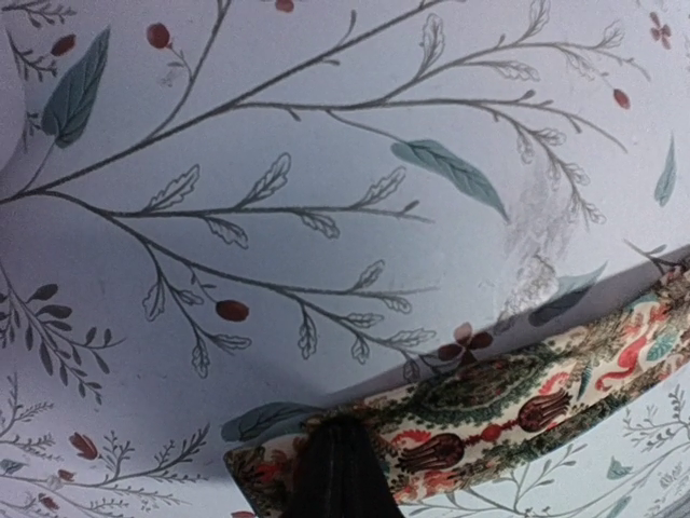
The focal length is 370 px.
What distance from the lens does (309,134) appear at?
81 mm

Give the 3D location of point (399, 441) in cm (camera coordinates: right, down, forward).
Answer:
(1.7, 5.4, 9.5)

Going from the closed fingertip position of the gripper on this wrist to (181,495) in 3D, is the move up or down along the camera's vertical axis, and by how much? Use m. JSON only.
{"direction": "down", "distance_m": 0.031}

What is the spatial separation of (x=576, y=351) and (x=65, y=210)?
0.151m

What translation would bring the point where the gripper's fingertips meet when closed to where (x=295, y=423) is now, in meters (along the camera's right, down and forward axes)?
(-0.013, -0.004, 0.001)

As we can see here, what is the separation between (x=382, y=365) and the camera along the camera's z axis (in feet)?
0.306

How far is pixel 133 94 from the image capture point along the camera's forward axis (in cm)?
7.5

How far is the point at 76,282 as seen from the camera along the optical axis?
83 mm

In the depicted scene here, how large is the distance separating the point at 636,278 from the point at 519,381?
5.5 cm

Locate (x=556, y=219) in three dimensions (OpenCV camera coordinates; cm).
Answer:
(5.9, -0.9, 8.9)

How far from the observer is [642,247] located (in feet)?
0.308

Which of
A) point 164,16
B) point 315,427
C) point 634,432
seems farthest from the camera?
point 634,432

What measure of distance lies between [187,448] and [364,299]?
2.82 inches

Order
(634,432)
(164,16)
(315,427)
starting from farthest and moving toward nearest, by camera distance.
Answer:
(634,432)
(315,427)
(164,16)

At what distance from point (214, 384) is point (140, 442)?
38 millimetres

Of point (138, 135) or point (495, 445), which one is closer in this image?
point (138, 135)

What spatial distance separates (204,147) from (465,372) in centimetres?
8.9

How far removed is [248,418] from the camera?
9.4 centimetres

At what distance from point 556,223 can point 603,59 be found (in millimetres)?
55

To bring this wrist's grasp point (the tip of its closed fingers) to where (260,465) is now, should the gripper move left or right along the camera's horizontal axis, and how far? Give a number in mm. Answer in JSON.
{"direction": "left", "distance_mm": 23}

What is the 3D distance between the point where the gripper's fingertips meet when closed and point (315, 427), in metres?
0.009

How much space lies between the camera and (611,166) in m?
0.088

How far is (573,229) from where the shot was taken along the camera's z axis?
0.090m

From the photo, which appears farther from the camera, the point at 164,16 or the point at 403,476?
the point at 403,476

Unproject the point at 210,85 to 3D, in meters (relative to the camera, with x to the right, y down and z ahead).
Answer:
(-0.031, -0.039, 0.076)

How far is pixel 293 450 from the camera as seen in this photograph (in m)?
0.092
